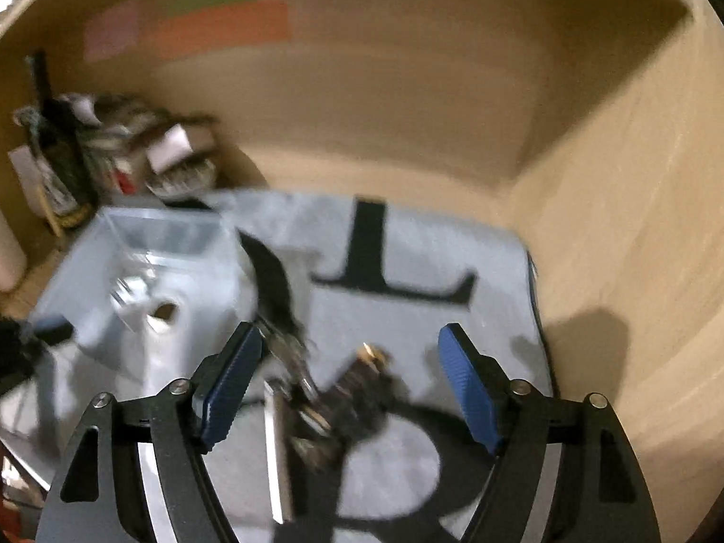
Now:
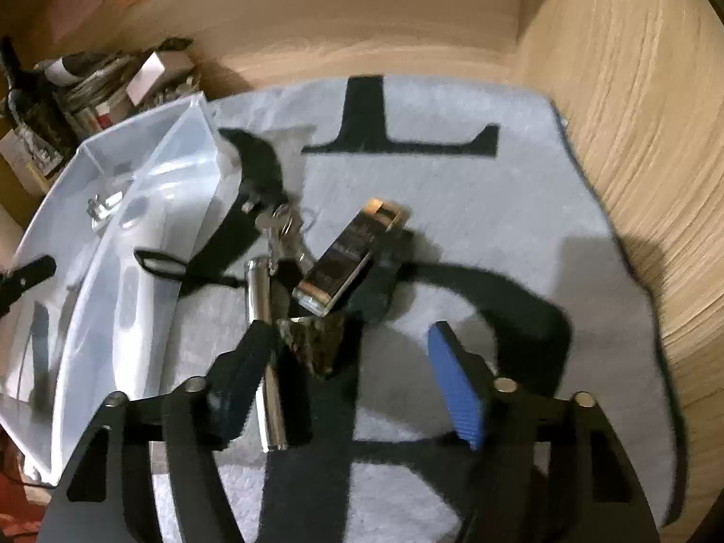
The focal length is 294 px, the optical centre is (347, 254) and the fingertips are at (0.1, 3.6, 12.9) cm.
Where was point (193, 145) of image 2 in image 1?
[213, 250]
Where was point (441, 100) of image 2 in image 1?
[433, 242]
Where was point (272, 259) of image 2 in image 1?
[285, 385]
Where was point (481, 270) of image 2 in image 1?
[441, 412]
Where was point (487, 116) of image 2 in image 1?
[469, 264]
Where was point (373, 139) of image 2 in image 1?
[370, 280]
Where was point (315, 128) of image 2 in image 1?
[321, 254]
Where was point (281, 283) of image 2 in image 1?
[292, 408]
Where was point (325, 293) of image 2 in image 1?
[324, 419]
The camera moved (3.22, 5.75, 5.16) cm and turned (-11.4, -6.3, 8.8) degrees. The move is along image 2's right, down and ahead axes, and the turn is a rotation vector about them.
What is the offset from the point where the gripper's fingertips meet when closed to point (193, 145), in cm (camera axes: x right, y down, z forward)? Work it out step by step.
Same point in image 1: (213, 250)
Lens distortion: too large to triangulate
Depth ≈ 21.0 cm
Right of the camera ≈ -13.0 cm
Down from the camera ≈ -9.2 cm
Offset = (right, down, depth) − fingertips = (-13.0, -9.2, 21.0) − (0.1, 3.6, 12.9) = (-13.1, -12.8, 8.1) cm
Between the fingers? no
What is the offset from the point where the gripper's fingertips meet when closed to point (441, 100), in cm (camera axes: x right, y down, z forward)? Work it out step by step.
Same point in image 1: (433, 242)
Lens distortion: too large to triangulate
Depth ≈ 24.7 cm
Right of the camera ≈ 9.1 cm
Down from the camera ≈ -15.0 cm
Offset = (right, down, depth) − fingertips = (9.1, -15.0, 24.7) − (0.1, 3.6, 12.9) = (9.0, -18.6, 11.8) cm
Between the fingers? no
